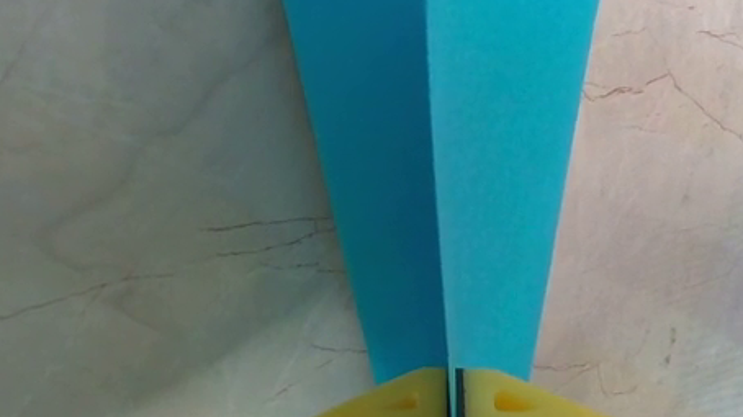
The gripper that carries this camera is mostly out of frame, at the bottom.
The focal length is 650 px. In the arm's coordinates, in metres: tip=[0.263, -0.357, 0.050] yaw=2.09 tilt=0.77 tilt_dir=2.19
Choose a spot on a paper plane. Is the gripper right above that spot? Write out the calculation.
Paper plane: pixel (462, 95)
Where the gripper would land: (333, 314)
Error right in the image ~ 0.030 m
Error up in the image ~ 0.035 m
Image right, in the arm's axes = (cos(yaw), sin(yaw)) = (cos(2.09), sin(2.09)) = (-0.496, 0.868)
Image up, in the arm's axes = (-sin(yaw), cos(yaw)) = (-0.868, -0.496)
Move = error right * image right + error up * image up = 0.030 * (-0.496, 0.868) + 0.035 * (-0.868, -0.496) = (-0.045, 0.009) m
New position = tip + move = (0.263, -0.357) + (-0.045, 0.009) = (0.218, -0.348) m
Distance to move = sqrt((-0.045)**2 + 0.009**2) = 0.046 m
Lined up (within 0.02 m)? 0.046 >= 0.02, so no
